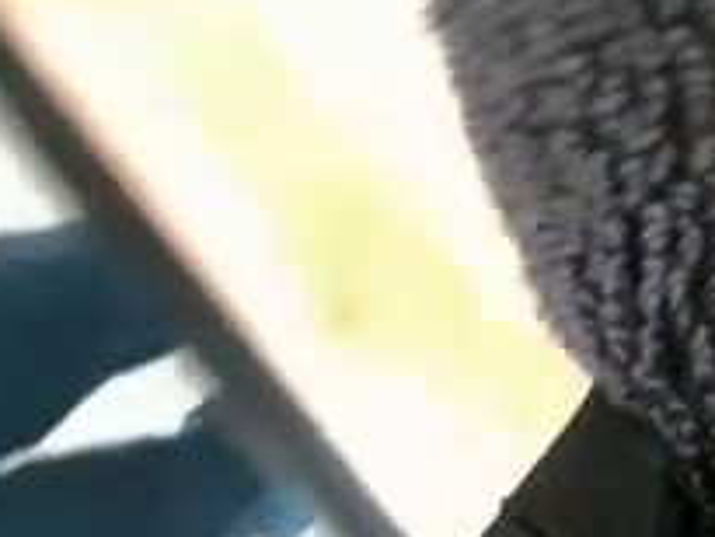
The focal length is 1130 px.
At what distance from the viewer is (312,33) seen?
0.681 ft

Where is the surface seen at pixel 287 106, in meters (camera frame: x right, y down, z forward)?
(-0.012, -0.030, 0.215)

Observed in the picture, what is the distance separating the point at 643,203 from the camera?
90 millimetres

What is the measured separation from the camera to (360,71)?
0.203m

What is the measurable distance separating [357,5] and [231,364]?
0.266 ft

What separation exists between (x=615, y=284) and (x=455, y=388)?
12.2 centimetres

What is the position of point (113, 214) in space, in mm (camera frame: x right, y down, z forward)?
(-49, -12, 249)

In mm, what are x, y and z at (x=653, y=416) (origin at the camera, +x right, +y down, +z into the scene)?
(23, 12, 87)

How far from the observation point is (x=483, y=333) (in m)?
0.203

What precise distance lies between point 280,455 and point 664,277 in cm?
15.9

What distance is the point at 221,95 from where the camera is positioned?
0.223 m

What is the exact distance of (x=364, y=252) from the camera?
214 mm

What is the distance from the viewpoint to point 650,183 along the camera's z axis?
9.0cm

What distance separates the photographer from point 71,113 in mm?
248

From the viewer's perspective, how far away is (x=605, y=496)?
7.4 centimetres
